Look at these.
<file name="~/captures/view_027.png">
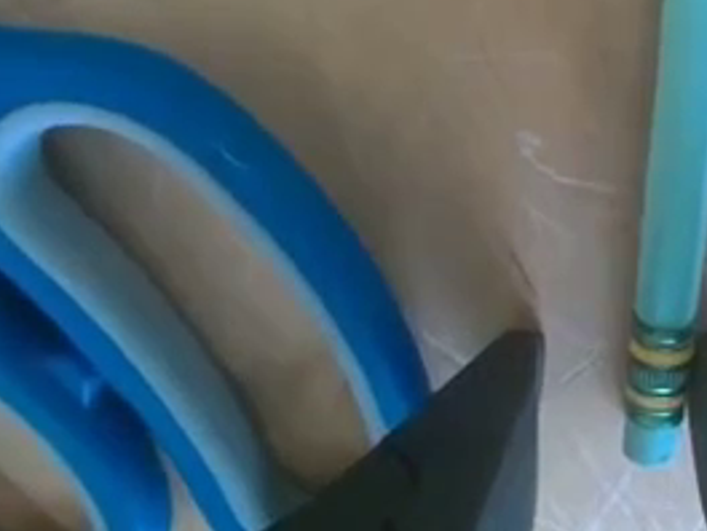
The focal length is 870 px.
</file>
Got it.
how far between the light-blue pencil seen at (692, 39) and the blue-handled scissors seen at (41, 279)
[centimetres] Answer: Approx. 7.5 centimetres.
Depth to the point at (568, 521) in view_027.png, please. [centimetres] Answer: Approx. 11.3 centimetres.
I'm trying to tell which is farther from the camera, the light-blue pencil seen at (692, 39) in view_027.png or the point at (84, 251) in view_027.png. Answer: The point at (84, 251) in view_027.png.
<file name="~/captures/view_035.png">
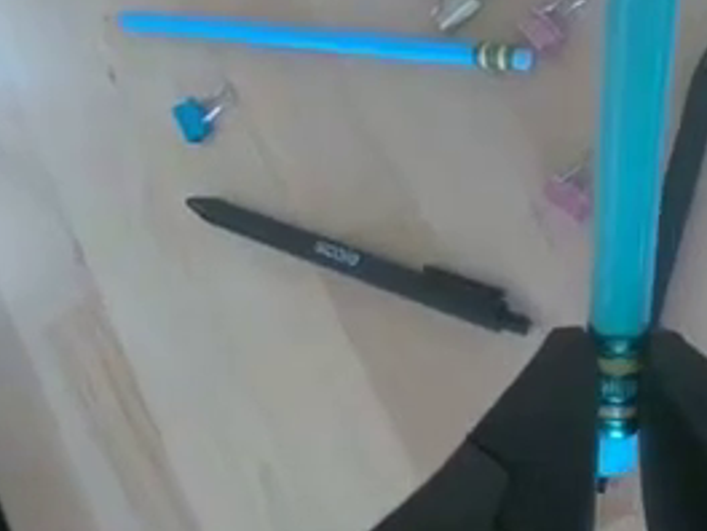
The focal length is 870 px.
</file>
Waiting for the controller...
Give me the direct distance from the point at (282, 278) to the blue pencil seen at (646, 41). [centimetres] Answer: Approx. 26.2 centimetres.
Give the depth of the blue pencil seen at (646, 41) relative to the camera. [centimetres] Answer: Approx. 8.1 centimetres.
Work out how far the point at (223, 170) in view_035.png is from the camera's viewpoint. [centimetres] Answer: Approx. 35.2 centimetres.
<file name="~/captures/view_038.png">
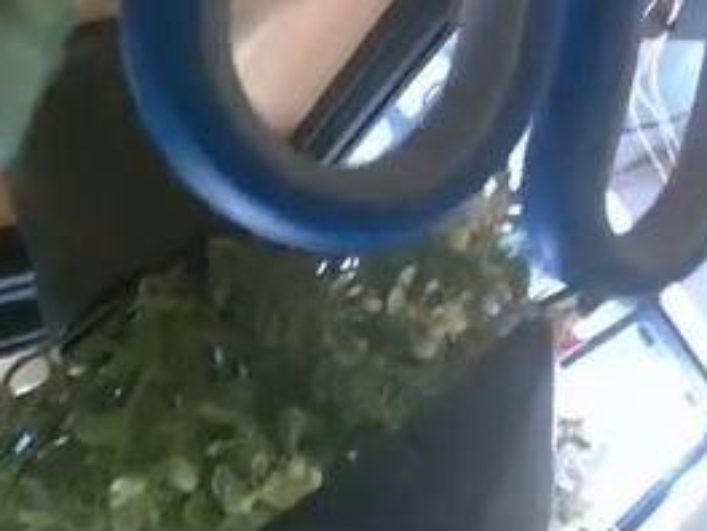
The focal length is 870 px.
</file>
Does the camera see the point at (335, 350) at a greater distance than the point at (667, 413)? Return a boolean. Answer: False
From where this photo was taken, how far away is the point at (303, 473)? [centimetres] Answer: Approx. 17.8 centimetres.
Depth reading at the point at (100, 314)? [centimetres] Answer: Approx. 23.1 centimetres.
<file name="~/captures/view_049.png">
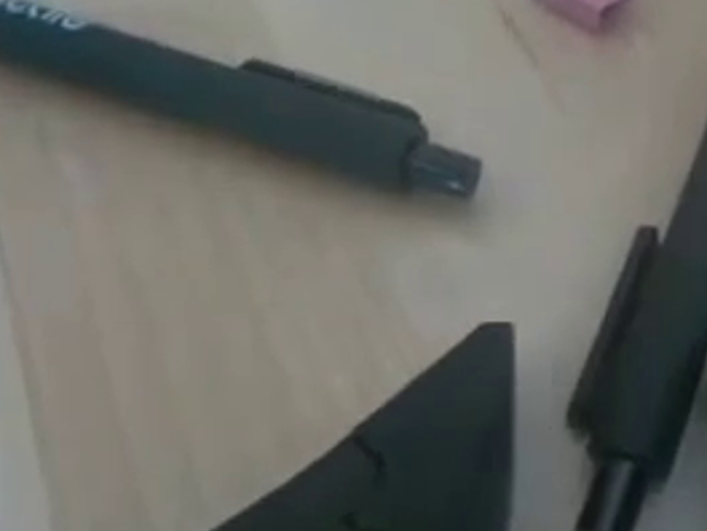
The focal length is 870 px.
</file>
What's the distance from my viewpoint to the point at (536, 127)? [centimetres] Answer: Approx. 10.3 centimetres.
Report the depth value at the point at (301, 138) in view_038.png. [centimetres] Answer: Approx. 40.4 centimetres.
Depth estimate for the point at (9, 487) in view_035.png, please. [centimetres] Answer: Approx. 41.4 centimetres.
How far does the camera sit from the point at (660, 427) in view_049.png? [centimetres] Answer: Approx. 7.9 centimetres.
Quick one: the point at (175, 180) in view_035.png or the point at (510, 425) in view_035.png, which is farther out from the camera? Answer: The point at (175, 180) in view_035.png.
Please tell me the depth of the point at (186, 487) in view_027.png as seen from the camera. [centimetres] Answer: Approx. 11.8 centimetres.
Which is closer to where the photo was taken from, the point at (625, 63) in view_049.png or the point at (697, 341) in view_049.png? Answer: The point at (697, 341) in view_049.png.
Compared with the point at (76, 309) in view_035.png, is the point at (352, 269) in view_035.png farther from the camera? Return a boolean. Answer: False
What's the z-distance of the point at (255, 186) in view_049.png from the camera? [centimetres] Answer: Approx. 10.1 centimetres.
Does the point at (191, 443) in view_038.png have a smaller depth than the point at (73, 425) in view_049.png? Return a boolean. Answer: False
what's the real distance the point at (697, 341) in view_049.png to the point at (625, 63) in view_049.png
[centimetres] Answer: Approx. 4.0 centimetres.
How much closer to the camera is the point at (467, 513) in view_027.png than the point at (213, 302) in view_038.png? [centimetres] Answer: 14.4 centimetres.
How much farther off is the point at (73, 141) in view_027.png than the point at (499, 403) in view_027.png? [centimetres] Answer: Approx. 2.5 centimetres.
